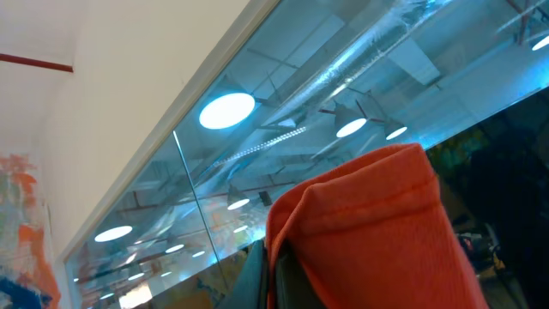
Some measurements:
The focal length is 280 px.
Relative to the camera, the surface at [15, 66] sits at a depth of 66.3 inches.
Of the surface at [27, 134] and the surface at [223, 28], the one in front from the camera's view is the surface at [223, 28].
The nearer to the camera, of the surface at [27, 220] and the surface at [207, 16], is the surface at [207, 16].
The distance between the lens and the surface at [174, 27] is 36.1 inches.
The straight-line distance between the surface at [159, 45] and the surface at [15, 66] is 53.8 inches.
